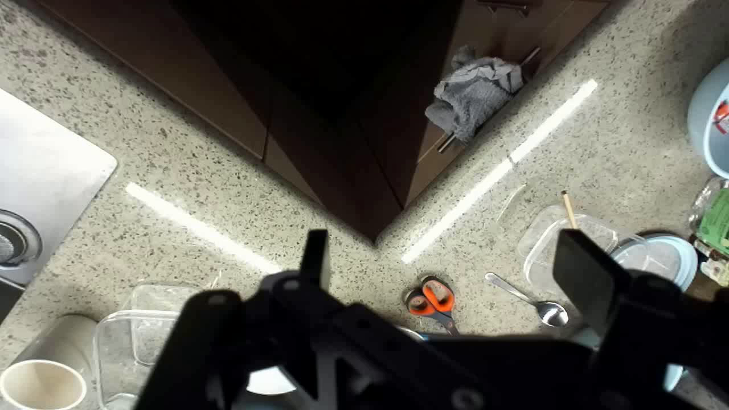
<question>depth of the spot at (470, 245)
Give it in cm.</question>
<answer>about 63.3cm</answer>
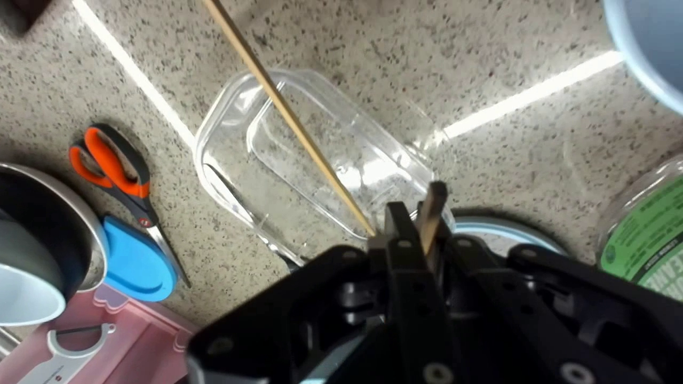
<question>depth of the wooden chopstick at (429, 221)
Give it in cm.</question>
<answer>about 15.3cm</answer>
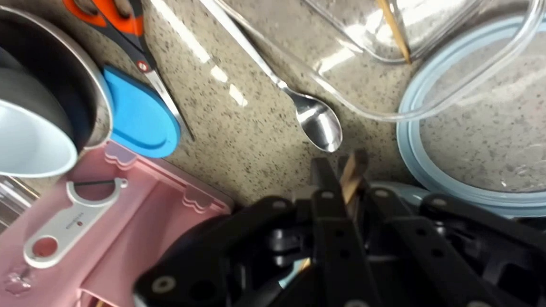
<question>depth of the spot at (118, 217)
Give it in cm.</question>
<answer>about 41.9cm</answer>
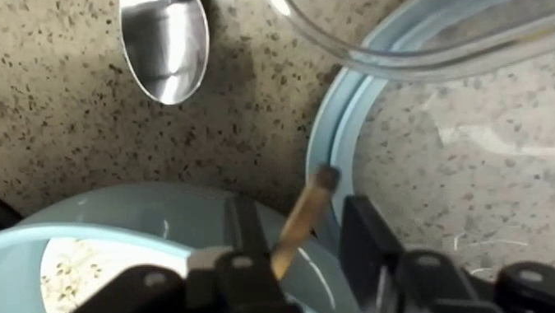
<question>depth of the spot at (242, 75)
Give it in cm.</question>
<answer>about 25.5cm</answer>
